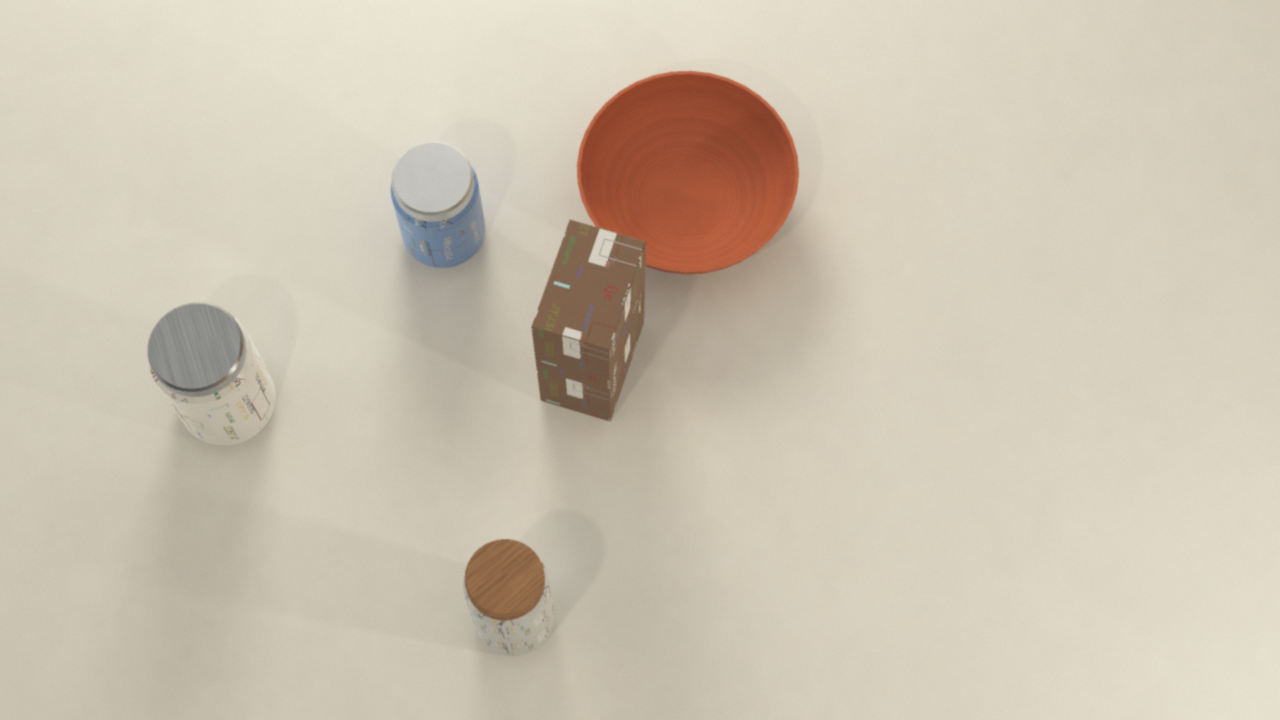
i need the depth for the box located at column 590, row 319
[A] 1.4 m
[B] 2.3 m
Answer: A
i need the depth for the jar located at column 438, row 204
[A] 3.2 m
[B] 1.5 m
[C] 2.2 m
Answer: B
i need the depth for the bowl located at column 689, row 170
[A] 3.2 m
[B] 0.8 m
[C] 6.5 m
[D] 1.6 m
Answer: D
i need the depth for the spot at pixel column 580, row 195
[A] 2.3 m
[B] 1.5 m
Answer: B
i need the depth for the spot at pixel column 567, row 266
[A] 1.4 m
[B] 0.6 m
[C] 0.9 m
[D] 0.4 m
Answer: A
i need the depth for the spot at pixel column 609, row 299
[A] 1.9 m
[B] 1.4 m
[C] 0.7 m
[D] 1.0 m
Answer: B
